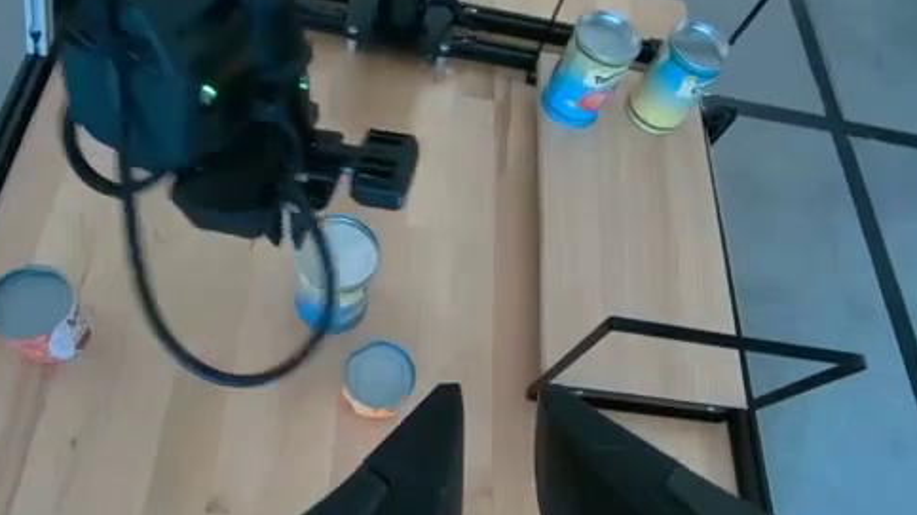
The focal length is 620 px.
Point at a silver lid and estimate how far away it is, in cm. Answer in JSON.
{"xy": [606, 35], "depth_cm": 59.4}
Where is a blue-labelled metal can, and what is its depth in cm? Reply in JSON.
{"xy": [348, 234], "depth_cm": 50.1}
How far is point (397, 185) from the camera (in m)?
0.361
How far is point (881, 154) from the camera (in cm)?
217.1
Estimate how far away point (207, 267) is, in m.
0.571
